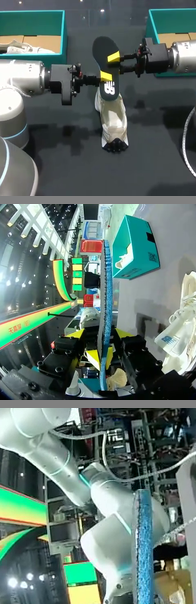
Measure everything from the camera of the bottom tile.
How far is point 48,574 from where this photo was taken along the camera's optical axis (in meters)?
6.901

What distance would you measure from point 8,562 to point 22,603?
5.110ft

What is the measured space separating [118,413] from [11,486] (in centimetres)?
464.5

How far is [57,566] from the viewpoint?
282.00 inches

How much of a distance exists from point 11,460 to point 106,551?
662.5cm

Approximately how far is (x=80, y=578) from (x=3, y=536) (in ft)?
11.098

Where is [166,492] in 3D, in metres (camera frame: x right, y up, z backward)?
(0.868, 0.182, -2.336)

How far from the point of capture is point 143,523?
95 mm

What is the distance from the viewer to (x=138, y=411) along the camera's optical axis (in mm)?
2557

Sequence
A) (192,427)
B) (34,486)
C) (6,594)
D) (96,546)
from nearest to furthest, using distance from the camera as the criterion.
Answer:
(96,546)
(192,427)
(6,594)
(34,486)

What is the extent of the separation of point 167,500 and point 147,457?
2.084 feet

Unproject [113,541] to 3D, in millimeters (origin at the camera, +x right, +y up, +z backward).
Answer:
(28, -64, -338)

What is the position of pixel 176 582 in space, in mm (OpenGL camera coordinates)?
(1264, -1247, -2715)

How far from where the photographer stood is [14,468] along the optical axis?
19.940ft

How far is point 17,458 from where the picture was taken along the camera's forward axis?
6223 millimetres

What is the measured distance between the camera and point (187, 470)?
72.4 centimetres

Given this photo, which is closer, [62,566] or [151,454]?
[151,454]

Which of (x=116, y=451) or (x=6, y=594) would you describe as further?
(x=6, y=594)

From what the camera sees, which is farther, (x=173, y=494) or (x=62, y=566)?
(x=62, y=566)

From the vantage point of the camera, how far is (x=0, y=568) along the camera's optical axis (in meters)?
4.300

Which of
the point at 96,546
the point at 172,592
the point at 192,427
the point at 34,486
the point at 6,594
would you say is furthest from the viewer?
the point at 34,486

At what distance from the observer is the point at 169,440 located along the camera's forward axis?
8.187 ft

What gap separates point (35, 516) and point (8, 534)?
3.462 feet
